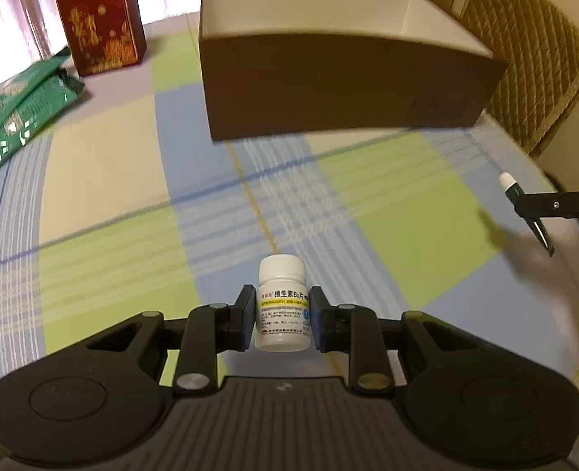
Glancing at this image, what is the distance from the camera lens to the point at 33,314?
19.6cm

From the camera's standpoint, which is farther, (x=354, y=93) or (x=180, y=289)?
(x=354, y=93)

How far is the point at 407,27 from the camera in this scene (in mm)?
421

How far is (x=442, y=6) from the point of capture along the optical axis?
325mm

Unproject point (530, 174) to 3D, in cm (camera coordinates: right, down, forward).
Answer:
(33.1, -7.7, 32.3)

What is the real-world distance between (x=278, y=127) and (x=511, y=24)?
0.780 meters

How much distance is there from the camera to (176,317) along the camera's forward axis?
216 mm

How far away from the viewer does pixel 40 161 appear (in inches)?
10.75

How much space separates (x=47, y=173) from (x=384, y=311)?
37.2cm

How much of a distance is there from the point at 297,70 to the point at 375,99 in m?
0.094

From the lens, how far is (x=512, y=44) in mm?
542

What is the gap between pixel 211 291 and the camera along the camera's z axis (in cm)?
22.9

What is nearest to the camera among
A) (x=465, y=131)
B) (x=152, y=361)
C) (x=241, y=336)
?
(x=152, y=361)

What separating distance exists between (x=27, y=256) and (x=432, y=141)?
461 mm

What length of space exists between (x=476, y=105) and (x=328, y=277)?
0.289 m

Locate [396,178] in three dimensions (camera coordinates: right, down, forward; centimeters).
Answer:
(11.0, -5.8, 29.9)

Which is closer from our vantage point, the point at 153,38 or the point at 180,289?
the point at 180,289

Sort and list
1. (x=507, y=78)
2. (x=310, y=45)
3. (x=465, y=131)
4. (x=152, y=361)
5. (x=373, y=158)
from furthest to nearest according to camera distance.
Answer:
(x=507, y=78) > (x=465, y=131) > (x=373, y=158) > (x=310, y=45) > (x=152, y=361)

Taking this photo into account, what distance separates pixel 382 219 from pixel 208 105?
0.189 meters

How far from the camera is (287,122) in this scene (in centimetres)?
29.7

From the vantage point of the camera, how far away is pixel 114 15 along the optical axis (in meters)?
0.284

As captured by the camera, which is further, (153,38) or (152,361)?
(153,38)

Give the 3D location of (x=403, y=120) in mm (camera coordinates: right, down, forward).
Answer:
(132, -130, 321)
